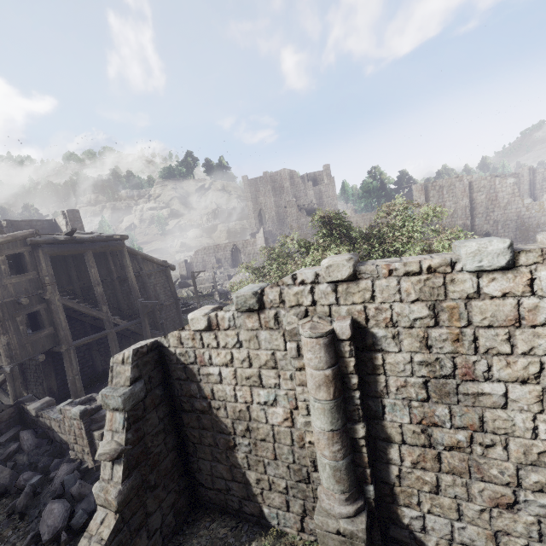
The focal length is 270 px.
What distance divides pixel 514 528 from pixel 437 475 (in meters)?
1.32

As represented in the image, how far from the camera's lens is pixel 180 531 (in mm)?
7477

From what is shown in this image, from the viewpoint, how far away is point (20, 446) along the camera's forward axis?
35.1 ft

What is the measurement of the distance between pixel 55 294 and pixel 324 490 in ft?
49.0

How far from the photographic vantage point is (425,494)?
5312 millimetres

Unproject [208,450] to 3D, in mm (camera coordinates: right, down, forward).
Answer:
(-1775, 4878, 7523)

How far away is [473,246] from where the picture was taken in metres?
4.24

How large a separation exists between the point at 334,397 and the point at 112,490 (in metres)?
5.52

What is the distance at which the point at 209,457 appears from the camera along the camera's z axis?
7.57 metres

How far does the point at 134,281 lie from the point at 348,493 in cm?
1676

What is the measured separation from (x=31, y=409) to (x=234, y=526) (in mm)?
9963

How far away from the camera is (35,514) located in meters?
8.55

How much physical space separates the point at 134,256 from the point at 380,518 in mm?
20640

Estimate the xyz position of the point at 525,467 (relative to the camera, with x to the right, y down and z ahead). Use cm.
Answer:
(419, 324, 454)

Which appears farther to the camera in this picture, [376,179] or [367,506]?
[376,179]

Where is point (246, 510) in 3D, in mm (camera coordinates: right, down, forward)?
(-701, 6405, 7359)

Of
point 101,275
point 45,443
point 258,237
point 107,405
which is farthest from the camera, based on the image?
point 258,237

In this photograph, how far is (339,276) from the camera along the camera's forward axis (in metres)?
5.16

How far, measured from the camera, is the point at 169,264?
23375mm

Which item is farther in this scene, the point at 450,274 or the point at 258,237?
the point at 258,237

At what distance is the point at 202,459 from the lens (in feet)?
25.2

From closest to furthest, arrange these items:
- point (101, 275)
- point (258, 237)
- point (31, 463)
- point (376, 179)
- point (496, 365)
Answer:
1. point (496, 365)
2. point (31, 463)
3. point (101, 275)
4. point (258, 237)
5. point (376, 179)

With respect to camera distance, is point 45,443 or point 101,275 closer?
point 45,443
